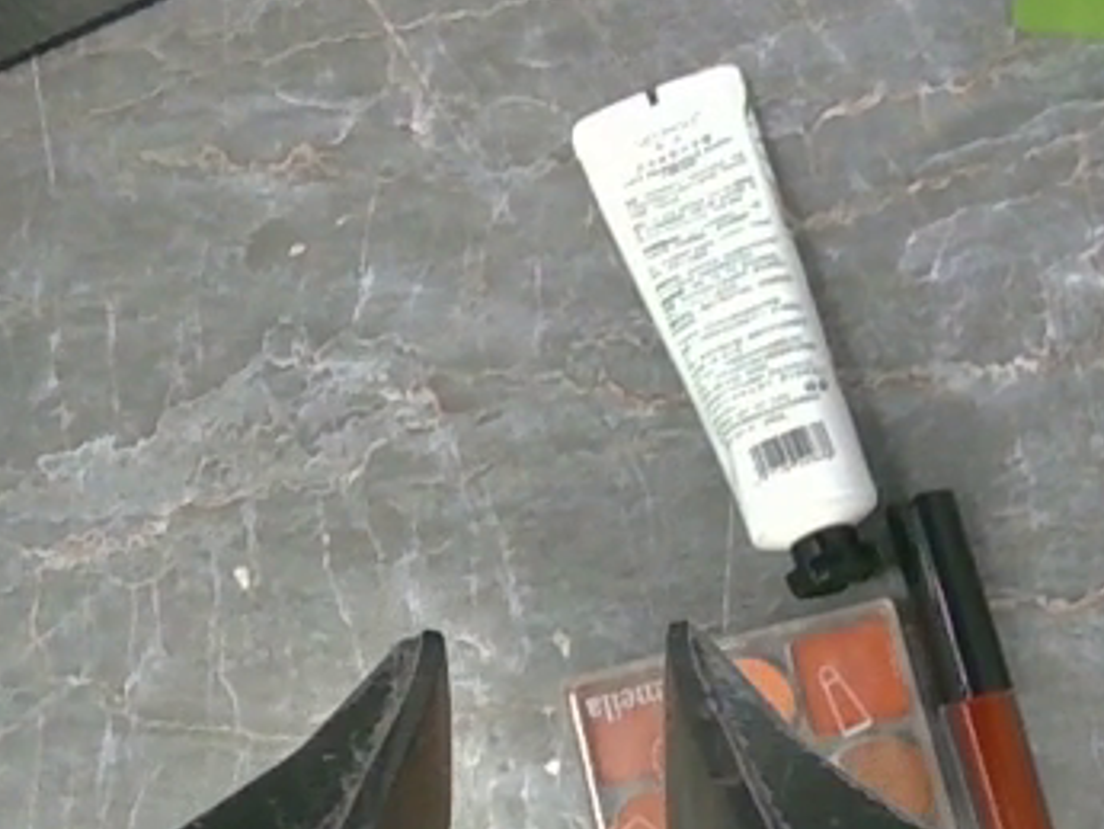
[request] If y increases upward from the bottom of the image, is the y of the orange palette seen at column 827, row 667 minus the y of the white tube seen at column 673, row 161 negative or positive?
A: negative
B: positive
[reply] A
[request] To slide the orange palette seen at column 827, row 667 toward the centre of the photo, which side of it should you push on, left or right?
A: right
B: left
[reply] A
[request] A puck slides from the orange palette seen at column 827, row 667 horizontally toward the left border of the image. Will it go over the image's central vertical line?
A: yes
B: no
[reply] A
